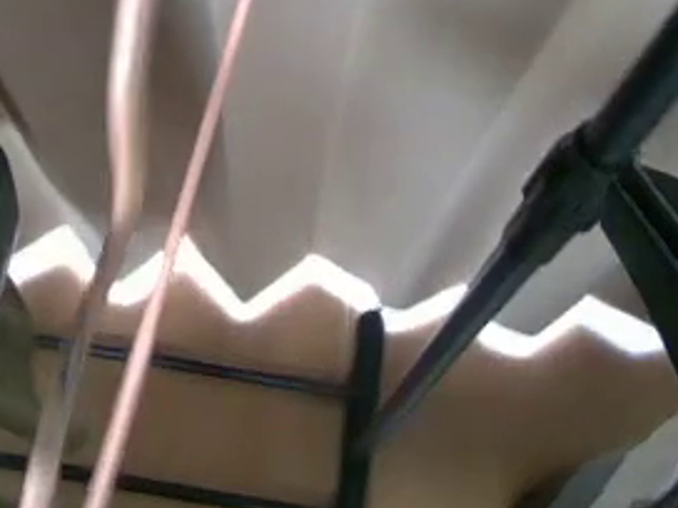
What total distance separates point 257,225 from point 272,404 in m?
0.239

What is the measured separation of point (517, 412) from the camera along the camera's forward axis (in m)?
1.056

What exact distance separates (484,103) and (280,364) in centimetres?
47.1

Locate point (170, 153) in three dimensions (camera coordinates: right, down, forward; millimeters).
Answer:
(-162, -97, 781)

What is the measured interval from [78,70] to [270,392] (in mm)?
520

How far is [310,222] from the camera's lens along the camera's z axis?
36.72 inches

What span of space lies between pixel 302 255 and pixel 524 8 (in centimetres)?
49.0

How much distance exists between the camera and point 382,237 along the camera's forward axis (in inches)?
37.56

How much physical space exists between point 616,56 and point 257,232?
0.458 metres

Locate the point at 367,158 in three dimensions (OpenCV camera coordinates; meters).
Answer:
(0.028, -0.092, 0.793)

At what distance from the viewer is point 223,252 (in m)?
1.024

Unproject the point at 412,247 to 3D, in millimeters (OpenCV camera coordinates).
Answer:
(87, -7, 987)

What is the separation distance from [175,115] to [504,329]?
1.848ft

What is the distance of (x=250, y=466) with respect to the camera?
1.005 meters

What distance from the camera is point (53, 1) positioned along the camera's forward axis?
561mm

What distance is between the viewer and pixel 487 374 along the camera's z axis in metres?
1.066

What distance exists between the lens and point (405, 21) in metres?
0.596

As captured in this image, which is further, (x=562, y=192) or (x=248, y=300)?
(x=248, y=300)

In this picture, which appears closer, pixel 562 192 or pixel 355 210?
pixel 562 192

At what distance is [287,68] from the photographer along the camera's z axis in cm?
65.2
